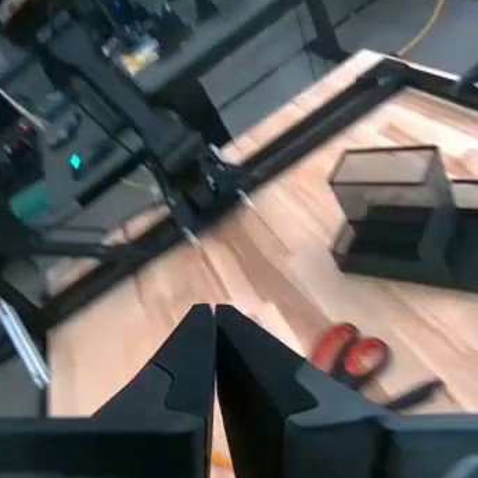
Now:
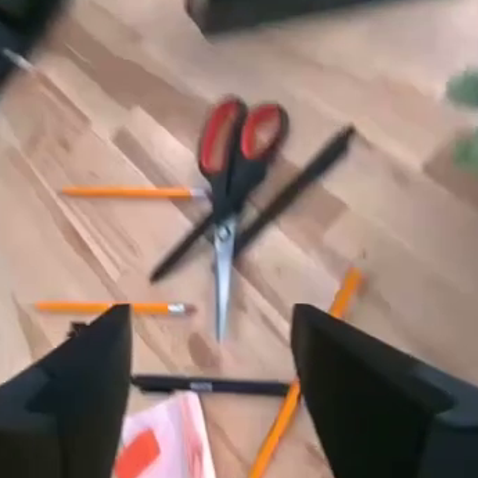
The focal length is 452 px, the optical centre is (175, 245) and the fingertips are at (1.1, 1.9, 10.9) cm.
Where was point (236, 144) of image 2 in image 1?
[342, 359]
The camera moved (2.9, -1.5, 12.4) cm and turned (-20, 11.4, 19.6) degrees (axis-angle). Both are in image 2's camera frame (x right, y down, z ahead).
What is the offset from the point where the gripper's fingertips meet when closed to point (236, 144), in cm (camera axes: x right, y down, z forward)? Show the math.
In image 1: (342, 359)
Lens distortion: small
Corrected for the turn = (342, 359) rotated by (20, -11.4, -19.6) degrees = (246, 156)
Disparity in y = 156 - 144 = 12 px
Pixels from centre = 156 - 245 = -89 px
Depth = (focal length * move down - pixels from centre * move ahead) / disparity = (452 * (-1.5) - (-89) * 12.4) / 12 = (-678 - (-1103.6)) / 12 = 425.6 / 12 = 35.5 cm
Right of the camera = (x - centre x) * depth / focal length = (236 - 175) * 35.5 / 452 = 4.8 cm
Down from the camera = (y - centre y) * depth / focal length = (144 - 245) * 35.5 / 452 = -7.9 cm
From the fingertips = (right, down, depth) - fingertips = (4.8, -7.9, 35.5) - (1.1, 1.9, 10.9) = (3.7, -9.8, 24.6) cm
Would the fingertips close on that exact spot? no
